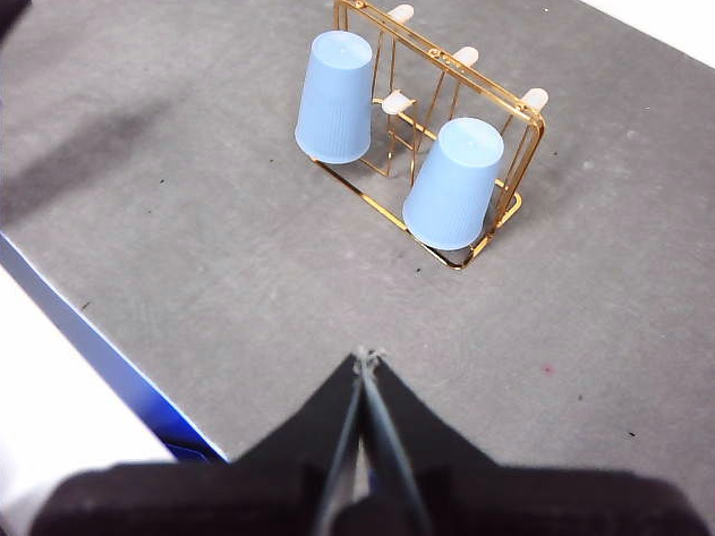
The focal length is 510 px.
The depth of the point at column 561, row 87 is 65.9 cm.
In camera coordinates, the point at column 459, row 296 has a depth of 52.0 cm.
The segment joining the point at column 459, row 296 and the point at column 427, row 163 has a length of 14.8 cm.
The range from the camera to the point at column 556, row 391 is 47.8 cm.
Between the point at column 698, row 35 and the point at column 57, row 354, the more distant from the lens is the point at column 698, row 35.
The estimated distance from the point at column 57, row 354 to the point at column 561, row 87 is 65.0 cm.
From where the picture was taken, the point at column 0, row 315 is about 49.2 cm away.
